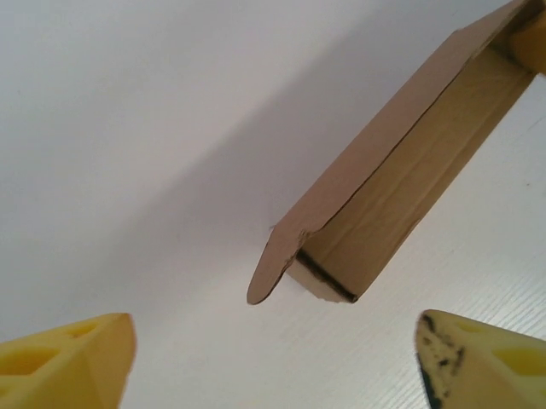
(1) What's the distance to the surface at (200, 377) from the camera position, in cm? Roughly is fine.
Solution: Roughly 24 cm from the viewpoint.
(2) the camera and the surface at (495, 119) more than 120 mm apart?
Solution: yes
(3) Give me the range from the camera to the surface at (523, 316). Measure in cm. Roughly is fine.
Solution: 24 cm, roughly.
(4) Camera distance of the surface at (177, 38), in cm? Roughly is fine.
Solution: Around 30 cm.
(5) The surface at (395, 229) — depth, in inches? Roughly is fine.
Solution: The depth is 6 in.
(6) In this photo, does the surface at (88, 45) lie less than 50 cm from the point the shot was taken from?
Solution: yes
